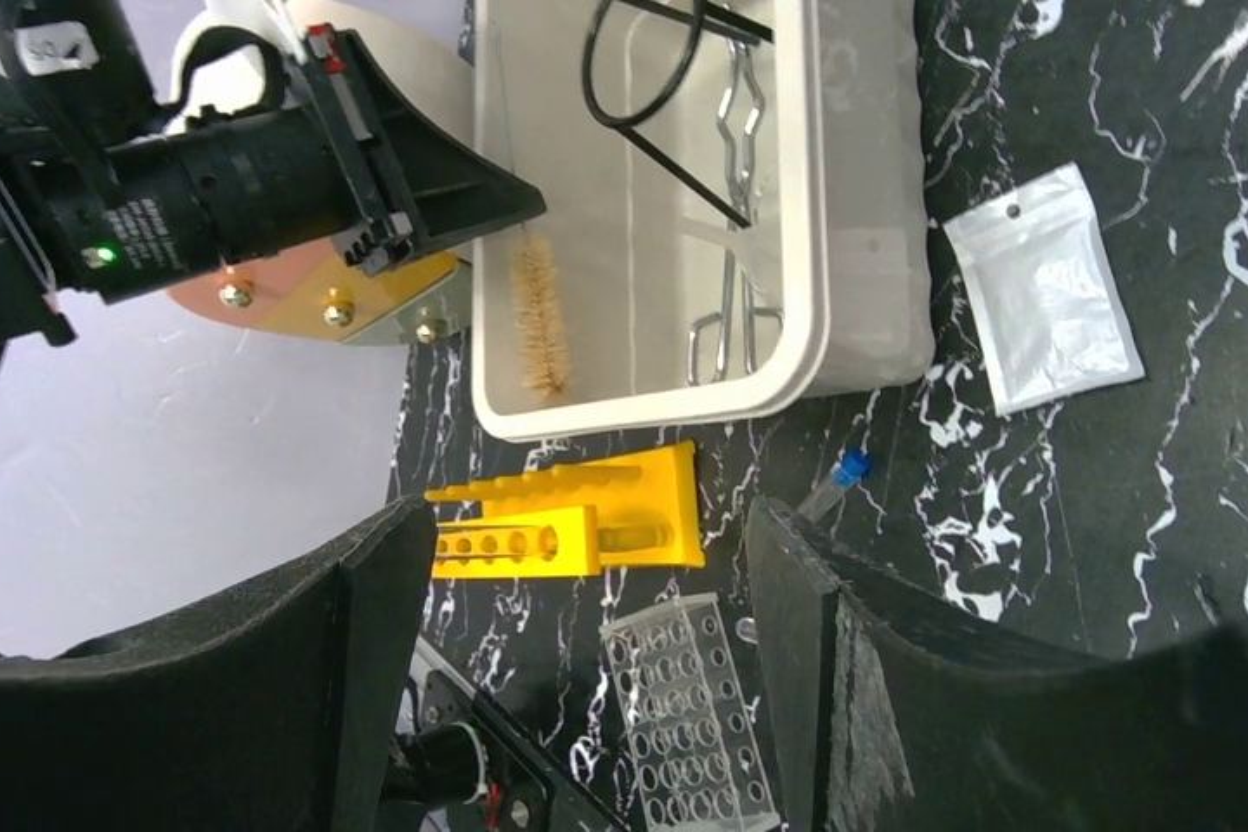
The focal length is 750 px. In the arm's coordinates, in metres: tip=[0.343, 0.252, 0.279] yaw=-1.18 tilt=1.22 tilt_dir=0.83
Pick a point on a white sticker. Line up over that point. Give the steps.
White sticker: at (52, 49)
Going straight down, the gripper lands at: (1065, 517)
Gap right in the picture: about -0.175 m
Gap up in the picture: about 0.153 m
Picture right, in the arm's axes = (cos(yaw), sin(yaw)) = (cos(-1.18), sin(-1.18)) = (0.381, -0.925)
Picture up, in the arm's axes = (-sin(yaw), cos(yaw)) = (0.925, 0.381)
Move = gap right * picture right + gap up * picture up = -0.175 * (0.381, -0.925) + 0.153 * (0.925, 0.381) = (0.075, 0.220) m
Target = tip + move = (0.343, 0.252) + (0.075, 0.220) = (0.418, 0.472) m
Length of the move = sqrt(0.075^2 + 0.220^2) = 0.232 m
Lined up before moving (within 0.02 m)? 0.232 >= 0.02, so no
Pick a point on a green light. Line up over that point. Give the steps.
Green light: at (103, 255)
Going straight down, the gripper lands at: (1065, 517)
Gap right in the picture: about -0.215 m
Gap up in the picture: about 0.100 m
Picture right, in the arm's axes = (cos(yaw), sin(yaw)) = (cos(-1.18), sin(-1.18)) = (0.381, -0.925)
Picture up, in the arm's axes = (-sin(yaw), cos(yaw)) = (0.925, 0.381)
Move = gap right * picture right + gap up * picture up = -0.215 * (0.381, -0.925) + 0.100 * (0.925, 0.381) = (0.011, 0.237) m
Target = tip + move = (0.343, 0.252) + (0.011, 0.237) = (0.354, 0.489) m
Length of the move = sqrt(0.011^2 + 0.237^2) = 0.237 m
Lined up before moving (within 0.02 m)? 0.237 >= 0.02, so no
